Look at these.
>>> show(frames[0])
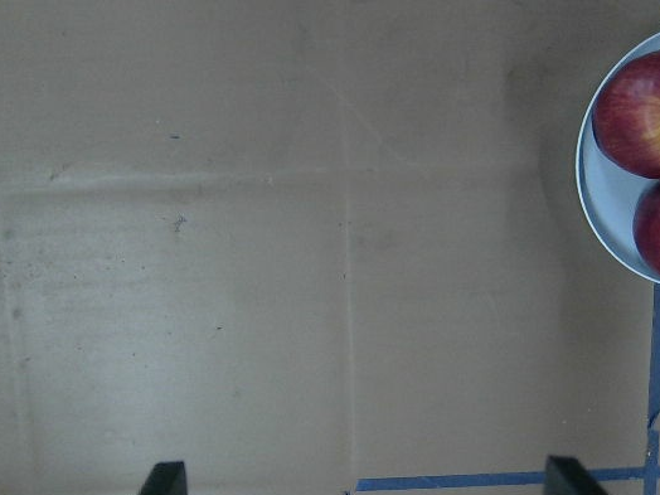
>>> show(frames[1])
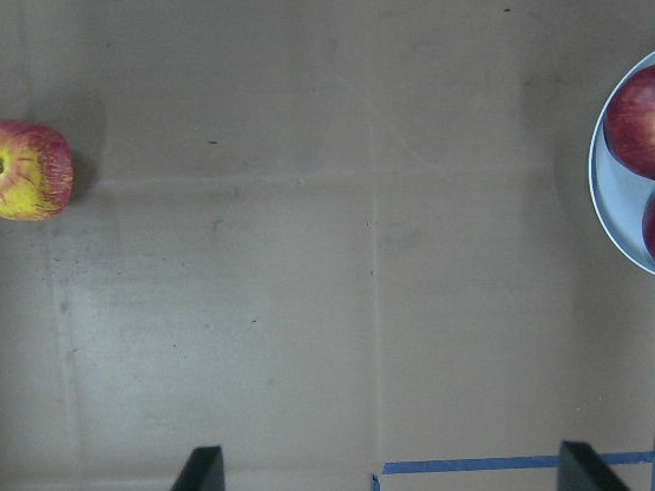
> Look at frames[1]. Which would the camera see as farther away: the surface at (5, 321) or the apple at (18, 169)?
surface at (5, 321)
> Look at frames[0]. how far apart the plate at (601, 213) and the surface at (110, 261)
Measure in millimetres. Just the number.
353
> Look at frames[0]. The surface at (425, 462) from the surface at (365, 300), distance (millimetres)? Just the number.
135
